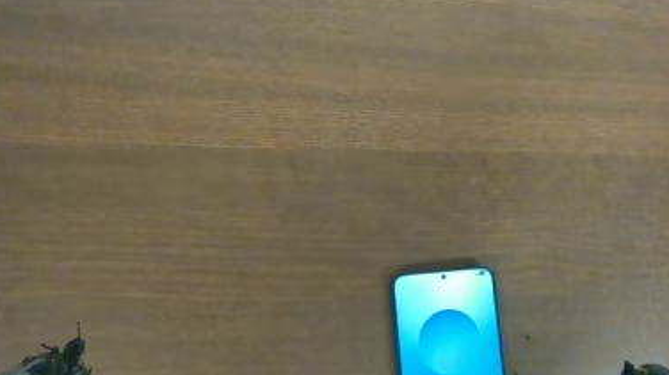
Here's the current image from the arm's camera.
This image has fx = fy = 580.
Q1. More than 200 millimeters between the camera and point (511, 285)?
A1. yes

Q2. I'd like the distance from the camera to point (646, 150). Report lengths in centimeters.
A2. It's 45.4 centimeters away.

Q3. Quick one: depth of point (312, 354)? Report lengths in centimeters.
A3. About 39.2 centimeters.

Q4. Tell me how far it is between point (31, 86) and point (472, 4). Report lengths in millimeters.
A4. 326 millimeters

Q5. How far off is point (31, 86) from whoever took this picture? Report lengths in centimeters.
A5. 39.5 centimeters.

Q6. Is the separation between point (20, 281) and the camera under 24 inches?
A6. yes

